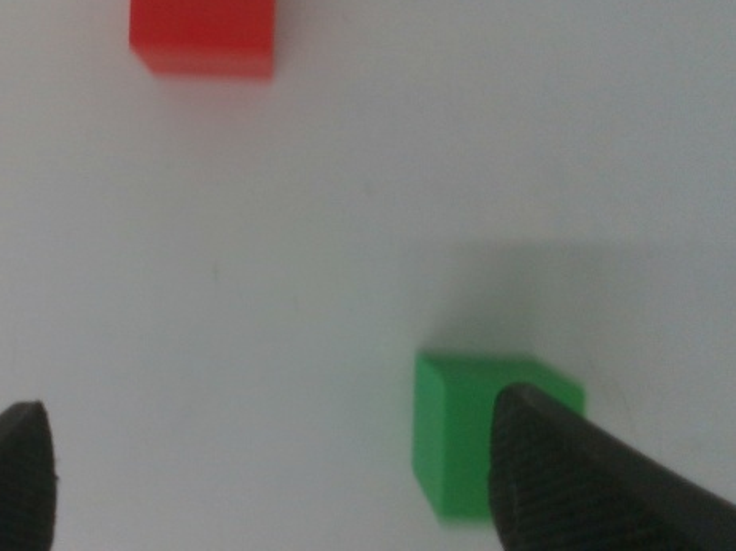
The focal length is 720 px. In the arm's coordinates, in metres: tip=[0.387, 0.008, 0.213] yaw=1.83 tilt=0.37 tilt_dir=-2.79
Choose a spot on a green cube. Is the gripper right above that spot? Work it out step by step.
Green cube: at (462, 381)
Going straight down, the gripper lands at: (287, 324)
Error right in the image ~ 0.062 m
Error up in the image ~ -0.019 m
Image right, in the arm's axes = (cos(yaw), sin(yaw)) = (cos(1.83), sin(1.83)) = (-0.256, 0.967)
Image up, in the arm's axes = (-sin(yaw), cos(yaw)) = (-0.967, -0.256)
Move = error right * image right + error up * image up = 0.062 * (-0.256, 0.967) + (-0.019) * (-0.967, -0.256) = (0.003, 0.065) m
Goal = tip + move = (0.387, 0.008) + (0.003, 0.065) = (0.390, 0.073) m
Length of the move = sqrt(0.003**2 + 0.065**2) = 0.065 m
Lined up (within 0.02 m)? 0.065 >= 0.02, so no
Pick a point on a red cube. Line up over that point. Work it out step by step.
Red cube: at (199, 16)
Going straight down, the gripper lands at: (287, 324)
Error right in the image ~ -0.026 m
Error up in the image ~ 0.113 m
Image right, in the arm's axes = (cos(yaw), sin(yaw)) = (cos(1.83), sin(1.83)) = (-0.256, 0.967)
Image up, in the arm's axes = (-sin(yaw), cos(yaw)) = (-0.967, -0.256)
Move = error right * image right + error up * image up = -0.026 * (-0.256, 0.967) + 0.113 * (-0.967, -0.256) = (-0.103, -0.054) m
Goal = tip + move = (0.387, 0.008) + (-0.103, -0.054) = (0.284, -0.046) m
Length of the move = sqrt((-0.103)**2 + (-0.054)**2) = 0.116 m
Lined up before moving (within 0.02 m)? 0.116 >= 0.02, so no
